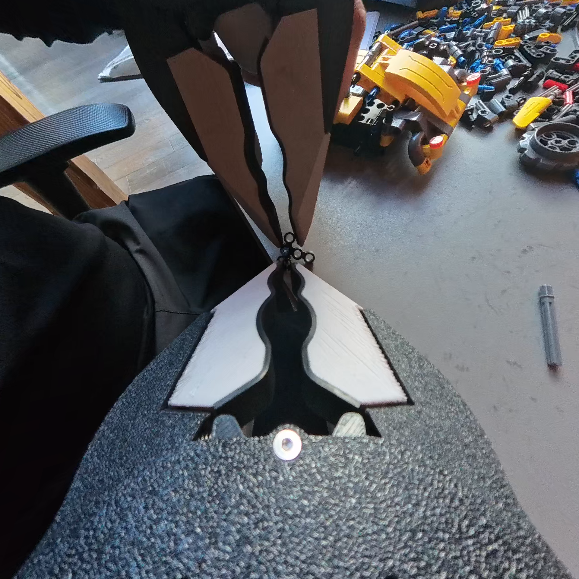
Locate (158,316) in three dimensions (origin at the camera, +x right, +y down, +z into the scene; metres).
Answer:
(-0.139, 0.028, 0.259)

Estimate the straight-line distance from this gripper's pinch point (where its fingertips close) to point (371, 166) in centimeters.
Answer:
11.6

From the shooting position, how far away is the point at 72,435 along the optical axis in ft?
0.598

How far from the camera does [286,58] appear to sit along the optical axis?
0.100m

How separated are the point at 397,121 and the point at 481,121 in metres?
0.087

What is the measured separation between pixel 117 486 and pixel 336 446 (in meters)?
0.045

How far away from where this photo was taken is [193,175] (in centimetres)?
128.9

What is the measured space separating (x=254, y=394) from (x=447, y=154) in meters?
0.223

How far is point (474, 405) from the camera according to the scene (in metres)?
0.119

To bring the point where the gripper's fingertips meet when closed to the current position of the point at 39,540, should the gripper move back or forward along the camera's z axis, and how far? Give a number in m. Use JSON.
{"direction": "forward", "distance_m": 0.033}

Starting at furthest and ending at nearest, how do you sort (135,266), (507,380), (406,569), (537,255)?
(135,266)
(537,255)
(507,380)
(406,569)

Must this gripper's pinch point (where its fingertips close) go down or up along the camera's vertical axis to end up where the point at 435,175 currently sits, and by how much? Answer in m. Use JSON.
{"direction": "up", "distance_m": 0.072}

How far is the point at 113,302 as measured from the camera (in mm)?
228

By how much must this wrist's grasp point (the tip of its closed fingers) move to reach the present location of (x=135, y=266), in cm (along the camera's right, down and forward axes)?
(-17.7, -1.2, 12.6)

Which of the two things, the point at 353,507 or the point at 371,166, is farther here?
the point at 371,166

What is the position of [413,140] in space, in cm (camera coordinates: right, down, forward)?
(8.4, -10.0, 16.4)

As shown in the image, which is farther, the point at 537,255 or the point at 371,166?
the point at 371,166

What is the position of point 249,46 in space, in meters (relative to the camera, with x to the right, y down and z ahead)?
(-0.019, -0.116, 0.116)

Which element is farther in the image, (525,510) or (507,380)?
(507,380)

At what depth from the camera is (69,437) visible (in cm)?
18.0

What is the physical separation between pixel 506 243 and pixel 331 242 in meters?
0.107

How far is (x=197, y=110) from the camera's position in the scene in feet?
0.372

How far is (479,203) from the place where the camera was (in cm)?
16.6

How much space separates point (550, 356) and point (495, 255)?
0.200 ft

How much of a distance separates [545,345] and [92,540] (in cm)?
18.4

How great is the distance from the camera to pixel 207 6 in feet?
0.307

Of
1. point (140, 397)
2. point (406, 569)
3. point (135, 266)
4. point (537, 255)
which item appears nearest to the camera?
point (406, 569)
